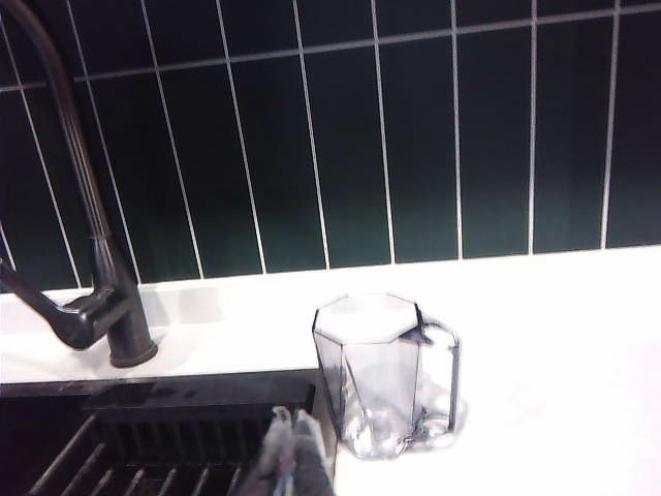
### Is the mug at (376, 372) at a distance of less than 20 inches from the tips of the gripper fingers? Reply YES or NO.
YES

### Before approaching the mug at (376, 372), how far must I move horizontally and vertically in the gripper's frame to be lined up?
right by 1.3 inches; down by 6.1 inches

